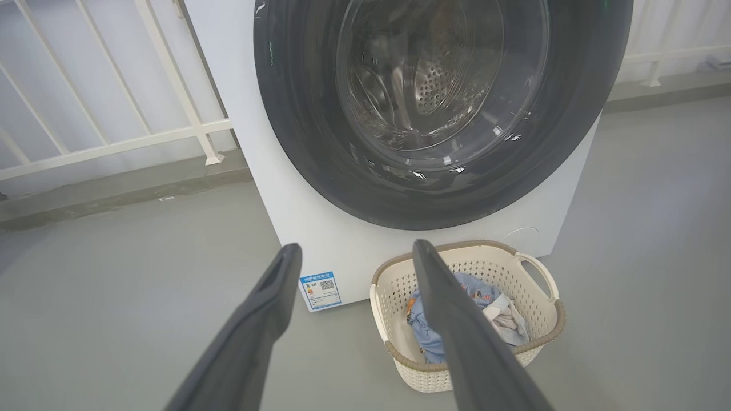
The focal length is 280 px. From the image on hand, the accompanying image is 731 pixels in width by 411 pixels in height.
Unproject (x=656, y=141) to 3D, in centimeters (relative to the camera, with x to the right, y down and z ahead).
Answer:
(111.9, -22.8, 103.5)

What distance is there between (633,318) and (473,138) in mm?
461

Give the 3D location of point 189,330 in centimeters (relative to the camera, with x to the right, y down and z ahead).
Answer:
(-38.3, 28.6, 61.4)

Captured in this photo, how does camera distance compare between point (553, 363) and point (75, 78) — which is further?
point (75, 78)

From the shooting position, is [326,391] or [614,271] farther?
[614,271]

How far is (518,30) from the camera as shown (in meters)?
0.382

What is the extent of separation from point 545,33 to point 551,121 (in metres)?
0.119

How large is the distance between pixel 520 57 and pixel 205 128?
1.030 meters

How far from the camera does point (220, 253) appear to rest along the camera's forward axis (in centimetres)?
81.2

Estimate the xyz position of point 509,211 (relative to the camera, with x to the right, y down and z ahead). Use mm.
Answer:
(276, 21, 538)

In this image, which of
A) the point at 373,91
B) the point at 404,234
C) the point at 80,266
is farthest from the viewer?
the point at 80,266

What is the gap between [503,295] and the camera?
1.646 ft

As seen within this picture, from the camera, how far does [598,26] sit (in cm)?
34.2

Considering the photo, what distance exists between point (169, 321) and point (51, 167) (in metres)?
0.920

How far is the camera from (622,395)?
41.6 centimetres

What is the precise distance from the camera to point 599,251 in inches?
25.64

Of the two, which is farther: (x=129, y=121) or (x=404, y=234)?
(x=129, y=121)

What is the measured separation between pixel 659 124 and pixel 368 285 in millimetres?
1473

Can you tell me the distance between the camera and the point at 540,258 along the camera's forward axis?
65.5 cm

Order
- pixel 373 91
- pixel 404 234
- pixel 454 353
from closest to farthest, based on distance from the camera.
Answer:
pixel 454 353 < pixel 373 91 < pixel 404 234

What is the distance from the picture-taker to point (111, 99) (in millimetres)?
956

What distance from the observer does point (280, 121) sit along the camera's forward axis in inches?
13.31

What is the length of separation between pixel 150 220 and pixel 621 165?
1671 millimetres
